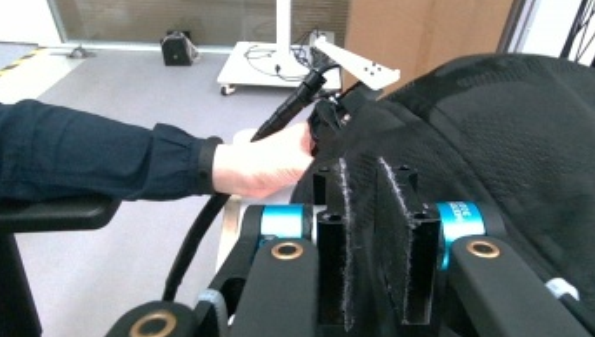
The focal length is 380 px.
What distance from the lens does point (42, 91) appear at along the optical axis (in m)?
2.12

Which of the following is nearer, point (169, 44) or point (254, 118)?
point (254, 118)

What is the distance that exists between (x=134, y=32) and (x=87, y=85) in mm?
617

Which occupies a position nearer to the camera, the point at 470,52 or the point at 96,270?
the point at 96,270

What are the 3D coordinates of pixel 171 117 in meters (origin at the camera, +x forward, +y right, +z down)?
(1.862, -0.602, -0.246)

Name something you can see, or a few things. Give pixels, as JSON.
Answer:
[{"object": "black cloth", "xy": [566, 139]}]

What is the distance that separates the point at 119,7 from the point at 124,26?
117 mm

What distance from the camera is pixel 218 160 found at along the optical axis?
0.40 meters

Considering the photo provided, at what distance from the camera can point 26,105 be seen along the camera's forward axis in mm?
399

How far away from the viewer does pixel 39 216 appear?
0.39 m

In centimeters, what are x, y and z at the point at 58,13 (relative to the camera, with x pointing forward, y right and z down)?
(255.5, -154.5, -100.9)

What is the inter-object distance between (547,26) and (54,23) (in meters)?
3.02

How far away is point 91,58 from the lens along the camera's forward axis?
248.8 cm

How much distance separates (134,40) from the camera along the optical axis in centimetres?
260.7

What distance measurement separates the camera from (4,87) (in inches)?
85.26

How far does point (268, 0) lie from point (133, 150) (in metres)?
2.25

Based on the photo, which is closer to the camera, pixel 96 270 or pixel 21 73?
pixel 96 270

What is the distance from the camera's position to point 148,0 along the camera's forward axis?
8.035 feet
